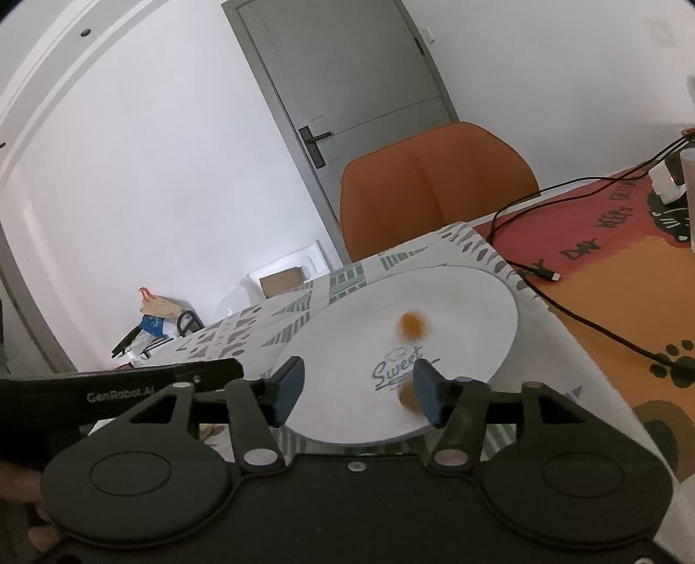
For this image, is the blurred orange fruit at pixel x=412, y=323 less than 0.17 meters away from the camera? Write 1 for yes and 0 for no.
0

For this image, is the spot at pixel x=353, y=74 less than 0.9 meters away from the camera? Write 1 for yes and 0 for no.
0

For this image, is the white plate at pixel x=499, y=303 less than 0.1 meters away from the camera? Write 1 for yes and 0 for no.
0

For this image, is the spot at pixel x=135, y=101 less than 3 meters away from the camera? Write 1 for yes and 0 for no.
1

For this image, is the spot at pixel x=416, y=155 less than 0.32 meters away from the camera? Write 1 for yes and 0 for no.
0

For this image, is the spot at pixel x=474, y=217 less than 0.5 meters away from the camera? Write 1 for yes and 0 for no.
0

